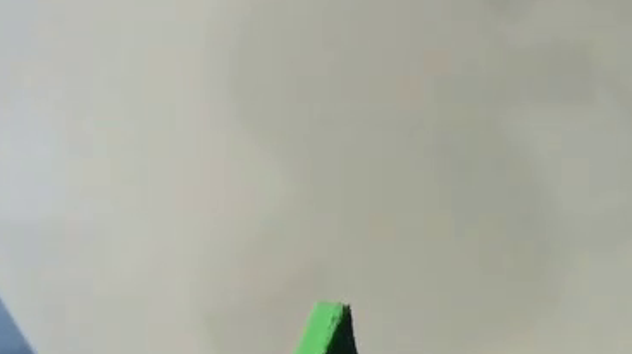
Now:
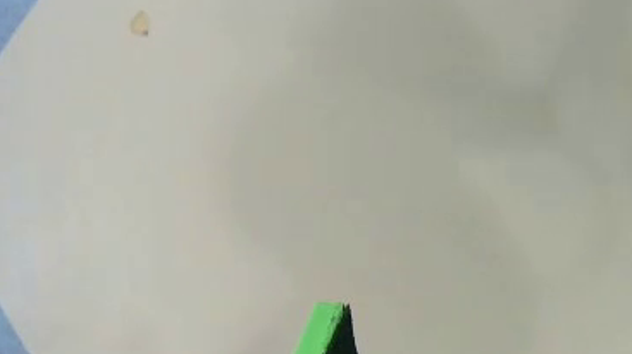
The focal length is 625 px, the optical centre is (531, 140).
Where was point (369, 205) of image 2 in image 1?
[359, 146]
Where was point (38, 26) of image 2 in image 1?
out of view
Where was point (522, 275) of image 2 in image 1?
[528, 235]
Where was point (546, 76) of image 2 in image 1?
[571, 10]
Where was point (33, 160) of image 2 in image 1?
[2, 84]
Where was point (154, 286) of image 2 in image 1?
[122, 224]
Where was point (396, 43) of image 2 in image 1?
out of view
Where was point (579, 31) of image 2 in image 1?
out of view
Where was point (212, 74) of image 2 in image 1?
out of view
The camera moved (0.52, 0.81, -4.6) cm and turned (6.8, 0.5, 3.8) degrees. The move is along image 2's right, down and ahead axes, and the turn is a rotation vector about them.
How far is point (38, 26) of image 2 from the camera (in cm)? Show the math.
In image 1: out of view, so can't triangulate
Depth by eye ≈ 36.4 cm
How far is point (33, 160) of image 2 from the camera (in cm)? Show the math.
In image 1: (2, 84)
Lens distortion: too large to triangulate
Depth by eye ≈ 35.7 cm
